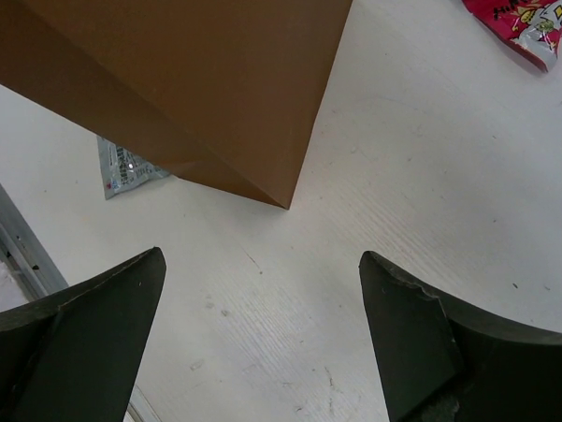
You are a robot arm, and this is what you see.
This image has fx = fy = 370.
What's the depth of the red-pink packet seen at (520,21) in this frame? About 295 mm.
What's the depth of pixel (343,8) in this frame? About 317 mm.
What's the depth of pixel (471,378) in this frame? About 66 mm.
